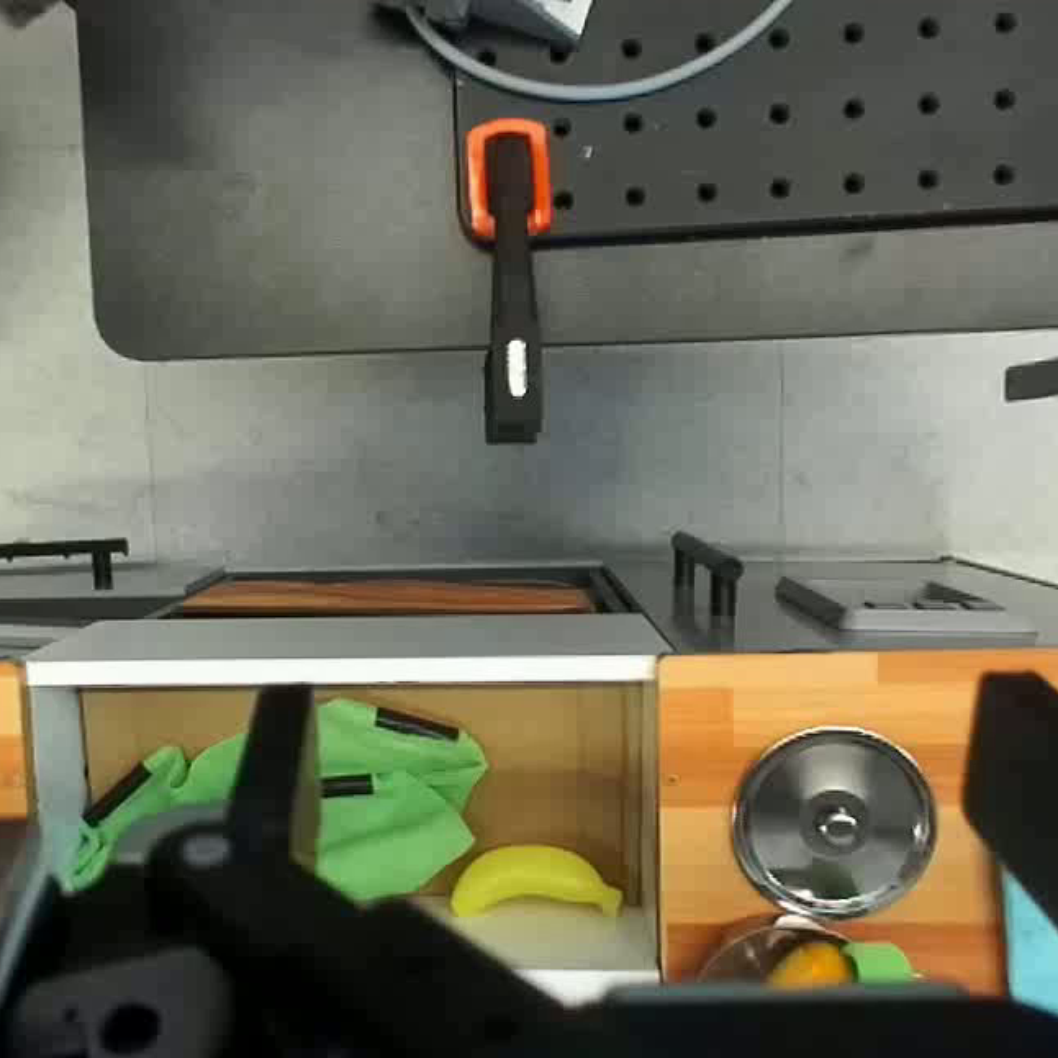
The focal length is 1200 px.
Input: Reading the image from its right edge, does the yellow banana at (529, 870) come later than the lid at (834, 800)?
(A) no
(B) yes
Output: B
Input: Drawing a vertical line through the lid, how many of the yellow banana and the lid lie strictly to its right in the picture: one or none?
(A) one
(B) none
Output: B
